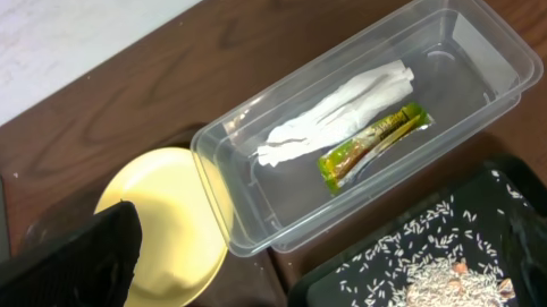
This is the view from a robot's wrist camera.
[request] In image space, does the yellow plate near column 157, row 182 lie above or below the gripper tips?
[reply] above
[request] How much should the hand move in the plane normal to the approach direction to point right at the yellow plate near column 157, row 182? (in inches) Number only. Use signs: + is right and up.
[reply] (-8.1, -8.6)
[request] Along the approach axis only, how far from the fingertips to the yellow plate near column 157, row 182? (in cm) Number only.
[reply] 31.1
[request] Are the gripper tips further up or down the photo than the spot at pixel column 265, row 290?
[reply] up
